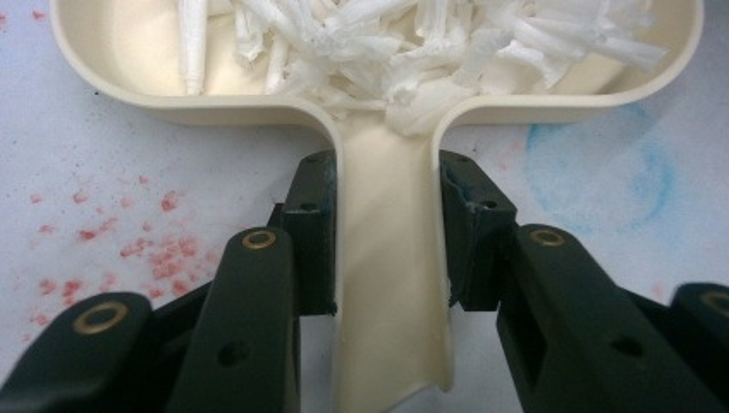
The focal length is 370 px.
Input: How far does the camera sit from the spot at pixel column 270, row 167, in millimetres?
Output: approximately 112 mm
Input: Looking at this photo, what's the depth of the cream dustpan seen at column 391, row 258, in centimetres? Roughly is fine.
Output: approximately 10 cm
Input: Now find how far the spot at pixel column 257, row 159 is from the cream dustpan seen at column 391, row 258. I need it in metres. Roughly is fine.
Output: approximately 0.05 m
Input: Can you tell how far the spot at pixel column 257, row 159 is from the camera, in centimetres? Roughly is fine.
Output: approximately 11 cm
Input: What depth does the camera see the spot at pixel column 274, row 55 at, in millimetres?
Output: approximately 102 mm
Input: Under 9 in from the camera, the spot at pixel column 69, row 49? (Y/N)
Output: Y
